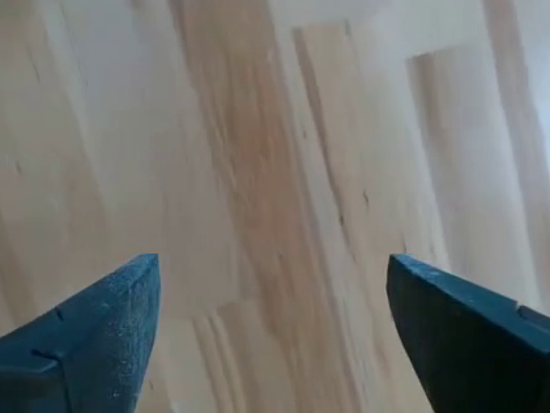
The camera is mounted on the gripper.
What's the as-the-crow-flies distance from the spot at (247, 55) to the spot at (380, 371)?
(1) 8.0 cm (2) 14.6 cm (3) 26.6 cm
2
How far off is the spot at (7, 9) from whoever took this picture?
(1) 13.4 cm (2) 27.2 cm (3) 6.6 cm
1
Which object, the spot at (225, 124) or the spot at (380, 371), has more distance to the camera?
(1) the spot at (225, 124) (2) the spot at (380, 371)
2
